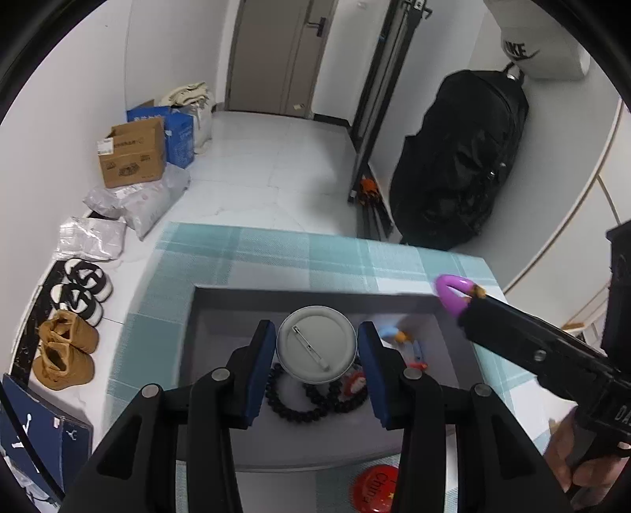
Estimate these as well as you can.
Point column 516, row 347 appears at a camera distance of 6.6 cm.
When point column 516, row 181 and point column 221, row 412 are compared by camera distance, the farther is point column 516, row 181.
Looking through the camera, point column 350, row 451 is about 12.9 cm away.
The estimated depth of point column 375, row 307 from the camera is 16.0 cm.
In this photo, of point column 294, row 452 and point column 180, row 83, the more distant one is point column 180, row 83.
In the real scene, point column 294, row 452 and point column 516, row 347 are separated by 13.7 cm, point to point.
